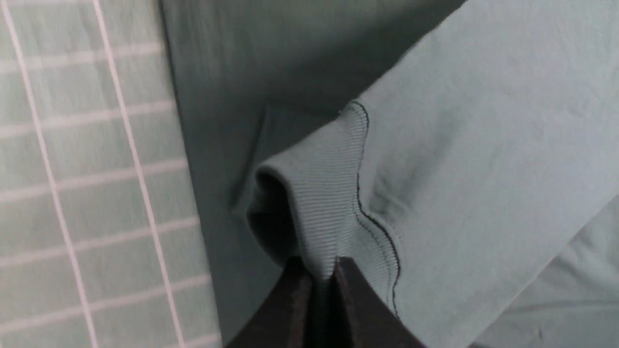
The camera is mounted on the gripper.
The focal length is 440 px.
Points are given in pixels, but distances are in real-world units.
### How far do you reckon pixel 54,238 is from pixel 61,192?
Estimated: 2.7 cm.

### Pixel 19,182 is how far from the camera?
Pixel 19,182 sits about 25.6 cm away.

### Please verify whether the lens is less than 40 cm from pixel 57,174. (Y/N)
Y.

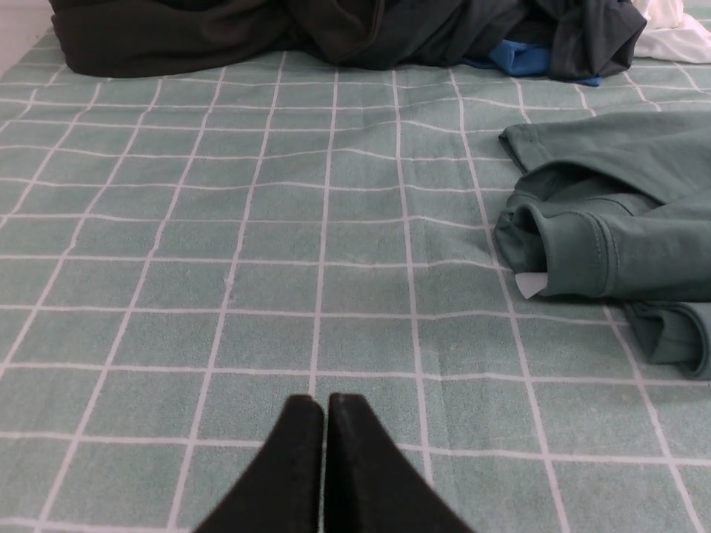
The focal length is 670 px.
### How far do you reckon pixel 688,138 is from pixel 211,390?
Estimated: 31.3 cm.

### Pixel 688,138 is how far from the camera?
Pixel 688,138 sits about 41.0 cm away.

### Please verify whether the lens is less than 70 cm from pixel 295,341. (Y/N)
Y.

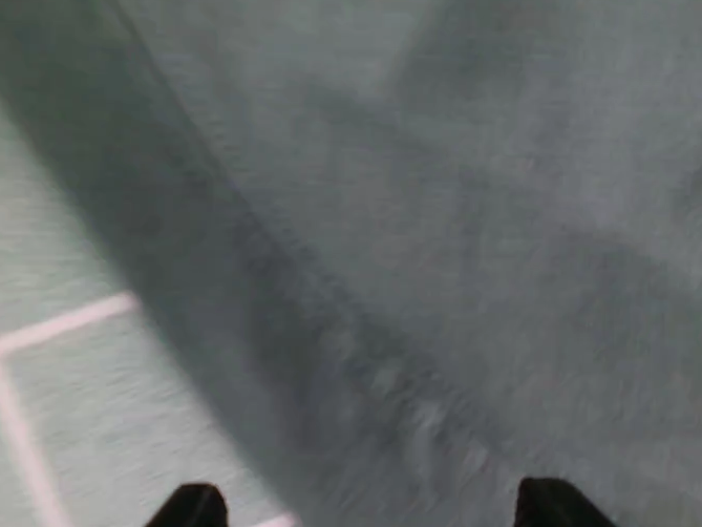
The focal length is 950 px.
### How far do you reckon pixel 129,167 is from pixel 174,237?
Estimated: 1.4 cm.

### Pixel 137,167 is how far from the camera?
Pixel 137,167 sits about 15.7 cm away.

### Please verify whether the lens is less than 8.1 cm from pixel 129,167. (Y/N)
N.

